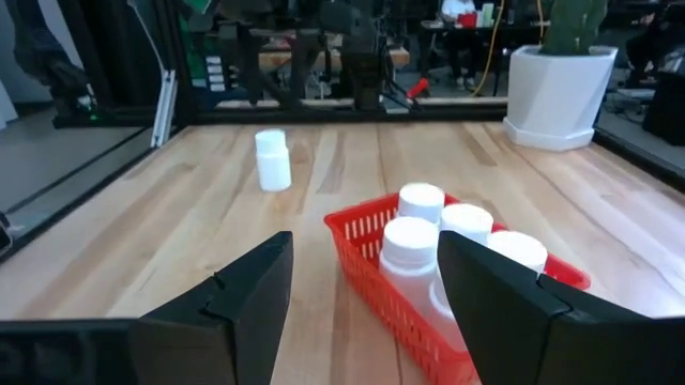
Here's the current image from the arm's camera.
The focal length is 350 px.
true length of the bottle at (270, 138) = 0.077 m
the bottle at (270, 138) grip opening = 0.037 m
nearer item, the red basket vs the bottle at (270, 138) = The red basket
